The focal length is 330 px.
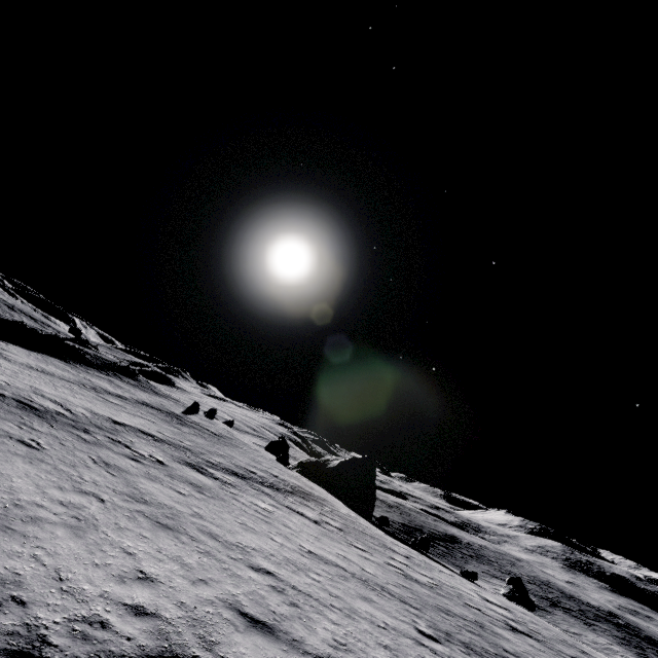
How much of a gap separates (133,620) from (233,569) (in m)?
3.82

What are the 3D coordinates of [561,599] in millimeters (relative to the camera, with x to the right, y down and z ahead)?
(40301, 46884, 56938)

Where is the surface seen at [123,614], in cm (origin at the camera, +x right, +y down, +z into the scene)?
(-358, 498, 575)

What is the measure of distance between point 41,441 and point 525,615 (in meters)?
26.0

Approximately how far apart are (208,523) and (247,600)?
4.17m

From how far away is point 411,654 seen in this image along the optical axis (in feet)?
29.3

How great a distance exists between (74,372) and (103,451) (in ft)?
85.0

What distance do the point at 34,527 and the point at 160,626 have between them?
11.7 feet

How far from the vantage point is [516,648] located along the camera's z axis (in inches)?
510

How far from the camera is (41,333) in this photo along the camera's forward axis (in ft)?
138

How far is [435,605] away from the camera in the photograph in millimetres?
13750

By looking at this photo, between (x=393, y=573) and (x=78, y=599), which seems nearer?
(x=78, y=599)

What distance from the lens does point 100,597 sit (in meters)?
5.87

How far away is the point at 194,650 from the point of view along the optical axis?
5.68m

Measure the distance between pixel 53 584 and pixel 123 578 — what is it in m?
1.31

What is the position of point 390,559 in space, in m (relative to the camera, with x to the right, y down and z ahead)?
(3.27, 12.32, 17.56)

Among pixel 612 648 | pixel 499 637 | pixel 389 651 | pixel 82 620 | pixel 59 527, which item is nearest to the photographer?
pixel 82 620

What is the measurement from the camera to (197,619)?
6.47m

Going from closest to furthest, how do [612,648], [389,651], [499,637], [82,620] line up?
[82,620] → [389,651] → [499,637] → [612,648]

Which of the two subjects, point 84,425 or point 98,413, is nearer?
point 84,425

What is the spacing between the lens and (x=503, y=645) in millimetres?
12664

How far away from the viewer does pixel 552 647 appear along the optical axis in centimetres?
1506

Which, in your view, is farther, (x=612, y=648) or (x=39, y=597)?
(x=612, y=648)
